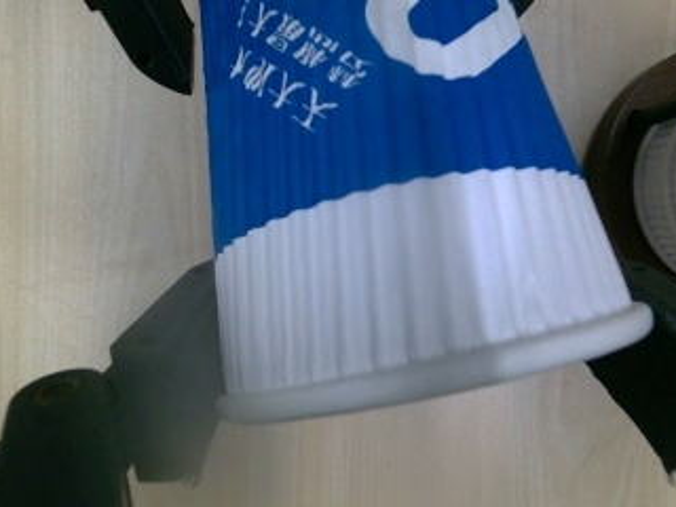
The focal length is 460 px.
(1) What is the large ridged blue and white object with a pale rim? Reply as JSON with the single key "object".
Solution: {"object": "paper cup"}
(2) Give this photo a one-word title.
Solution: Grasp
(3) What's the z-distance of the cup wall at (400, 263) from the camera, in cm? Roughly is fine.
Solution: 5 centimeters
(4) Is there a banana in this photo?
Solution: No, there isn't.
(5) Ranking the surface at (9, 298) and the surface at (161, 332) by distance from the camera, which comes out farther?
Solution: the surface at (9, 298)
